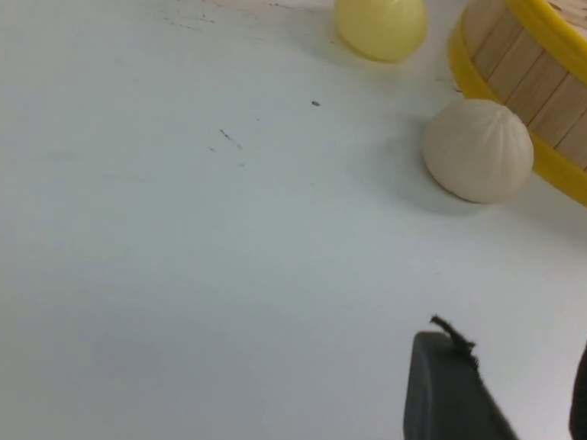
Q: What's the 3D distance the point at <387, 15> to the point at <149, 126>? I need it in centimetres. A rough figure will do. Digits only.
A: 16
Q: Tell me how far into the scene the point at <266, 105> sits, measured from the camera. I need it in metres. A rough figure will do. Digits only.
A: 0.33
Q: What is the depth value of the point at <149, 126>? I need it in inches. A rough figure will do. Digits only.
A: 12
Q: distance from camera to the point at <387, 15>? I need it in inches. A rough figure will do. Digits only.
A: 15
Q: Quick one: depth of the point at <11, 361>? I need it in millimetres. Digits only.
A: 202
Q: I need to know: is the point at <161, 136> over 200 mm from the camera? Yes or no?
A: yes
